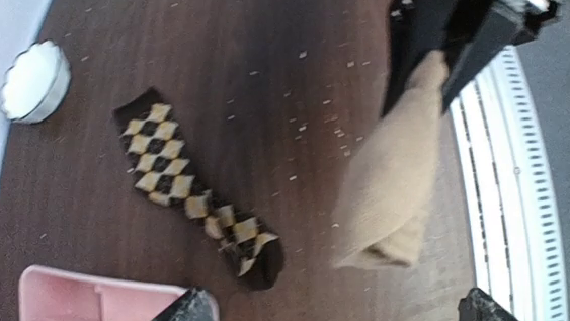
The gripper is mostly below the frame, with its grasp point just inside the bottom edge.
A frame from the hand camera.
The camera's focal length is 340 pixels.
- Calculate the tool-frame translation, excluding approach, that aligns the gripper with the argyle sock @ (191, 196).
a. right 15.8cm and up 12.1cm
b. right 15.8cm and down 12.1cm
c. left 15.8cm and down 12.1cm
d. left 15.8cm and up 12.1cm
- c
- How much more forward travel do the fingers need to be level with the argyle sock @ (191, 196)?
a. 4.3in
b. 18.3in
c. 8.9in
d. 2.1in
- c
